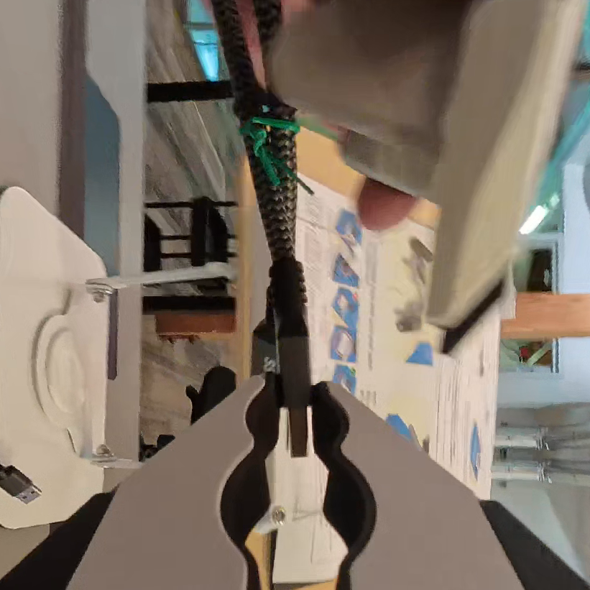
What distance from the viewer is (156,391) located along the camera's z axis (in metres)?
2.84

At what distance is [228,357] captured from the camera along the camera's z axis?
4.24 metres

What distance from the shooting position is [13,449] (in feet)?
1.20

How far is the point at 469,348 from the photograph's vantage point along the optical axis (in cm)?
56.6

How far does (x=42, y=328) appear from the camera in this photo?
41.9cm

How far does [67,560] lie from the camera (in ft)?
0.24

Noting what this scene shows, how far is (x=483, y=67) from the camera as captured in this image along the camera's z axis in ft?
0.38

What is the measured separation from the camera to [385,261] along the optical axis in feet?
1.59

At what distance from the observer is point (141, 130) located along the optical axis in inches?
27.00
